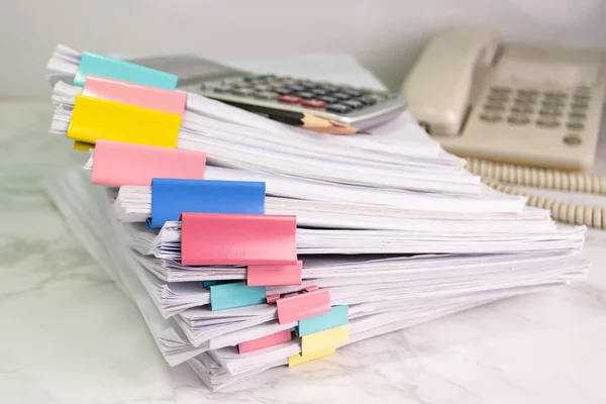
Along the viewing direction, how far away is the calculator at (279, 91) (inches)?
21.4 in
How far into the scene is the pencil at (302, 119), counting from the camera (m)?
0.495 m
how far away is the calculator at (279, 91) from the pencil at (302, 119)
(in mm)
54 mm
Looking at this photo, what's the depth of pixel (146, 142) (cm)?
44.7 cm
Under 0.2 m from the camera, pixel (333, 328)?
no
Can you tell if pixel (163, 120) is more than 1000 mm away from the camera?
no
